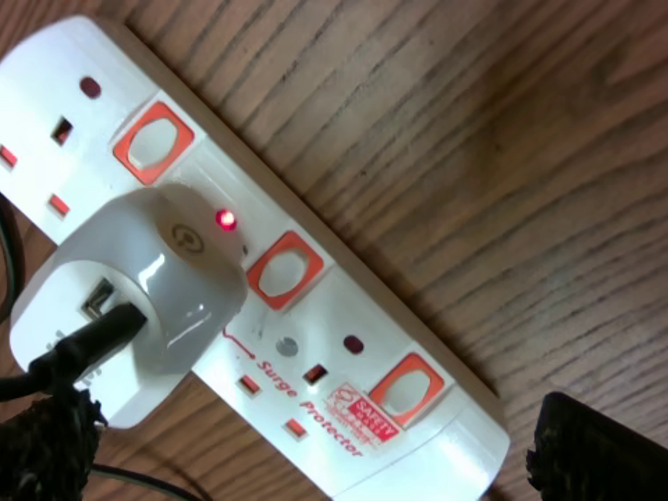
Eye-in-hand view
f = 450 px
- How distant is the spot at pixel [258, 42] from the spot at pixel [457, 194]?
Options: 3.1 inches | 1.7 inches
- 3.1 inches
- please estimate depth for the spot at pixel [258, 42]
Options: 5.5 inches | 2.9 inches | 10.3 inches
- 5.5 inches
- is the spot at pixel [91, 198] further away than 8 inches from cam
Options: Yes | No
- No
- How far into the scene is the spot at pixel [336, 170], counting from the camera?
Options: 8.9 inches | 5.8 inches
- 5.8 inches
